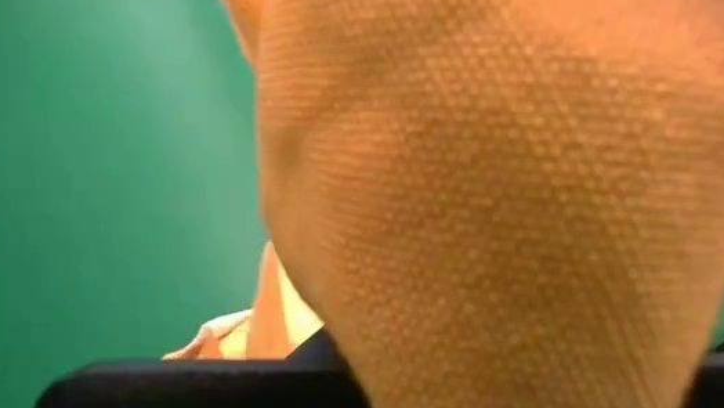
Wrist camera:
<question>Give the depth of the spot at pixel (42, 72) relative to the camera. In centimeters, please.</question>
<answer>43.7</answer>
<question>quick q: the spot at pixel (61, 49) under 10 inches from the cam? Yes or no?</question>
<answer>No.</answer>
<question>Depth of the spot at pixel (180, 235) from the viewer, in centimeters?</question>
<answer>40.5</answer>
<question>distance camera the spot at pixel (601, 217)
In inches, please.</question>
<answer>1.9</answer>
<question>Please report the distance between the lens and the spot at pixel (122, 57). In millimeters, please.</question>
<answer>441</answer>
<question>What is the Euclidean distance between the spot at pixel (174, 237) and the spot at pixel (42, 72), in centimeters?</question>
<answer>21.1</answer>
